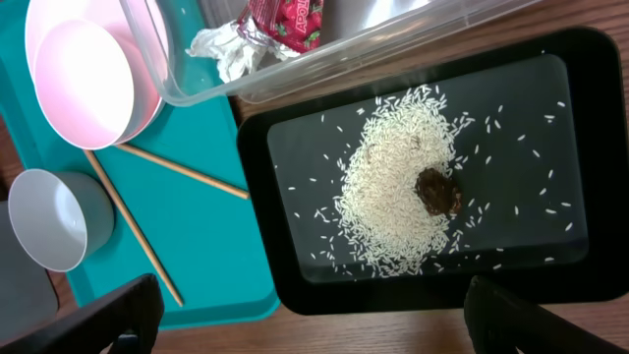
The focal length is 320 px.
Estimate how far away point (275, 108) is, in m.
0.273
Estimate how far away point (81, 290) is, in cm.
41.5
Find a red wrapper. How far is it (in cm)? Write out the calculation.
Position in the image: (287, 19)
Edges: (257, 26), (320, 26)
Size in pixels = 320 - 257 = 63 px
Physical size ≈ 4.5 cm
Depth = focal length * physical size / size in pixels = 320 * 4.5 / 63 = 22.9 cm
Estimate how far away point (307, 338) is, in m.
0.346
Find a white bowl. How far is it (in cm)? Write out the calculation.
Position in the image: (60, 205)
Edges: (61, 172), (61, 270)
Size in pixels = 270 - 172 = 98 px
Physical size ≈ 11.4 cm
Depth = focal length * physical size / size in pixels = 320 * 11.4 / 98 = 37.2 cm
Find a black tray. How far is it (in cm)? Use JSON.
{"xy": [580, 59], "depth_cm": 21.9}
